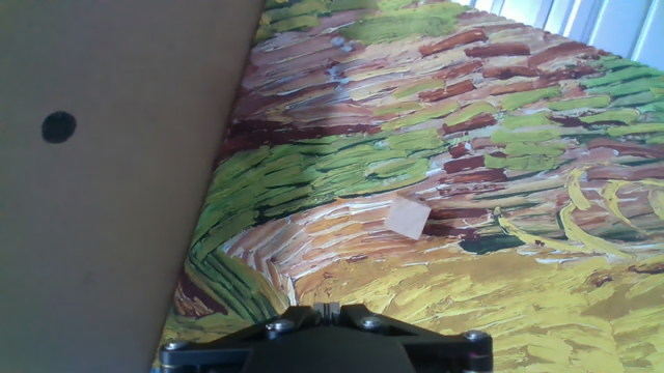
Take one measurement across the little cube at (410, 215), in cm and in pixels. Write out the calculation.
True span ≈ 3.3 cm
Endpoints: (389, 207), (426, 222)
Apparent span = √((426 - 389)² + (222 - 207)²) = 40 px
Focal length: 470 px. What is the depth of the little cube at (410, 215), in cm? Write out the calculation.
Distance = focal length × true span / apparent span = 470 × 3.3 / 40 = 38.8 cm
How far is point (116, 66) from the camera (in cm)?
32.5
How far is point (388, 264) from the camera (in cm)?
42.5
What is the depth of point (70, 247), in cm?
33.8
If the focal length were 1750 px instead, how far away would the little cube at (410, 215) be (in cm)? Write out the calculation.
Distance = focal length × true span / apparent span = 1750 × 3.3 / 40 = 144.4 cm
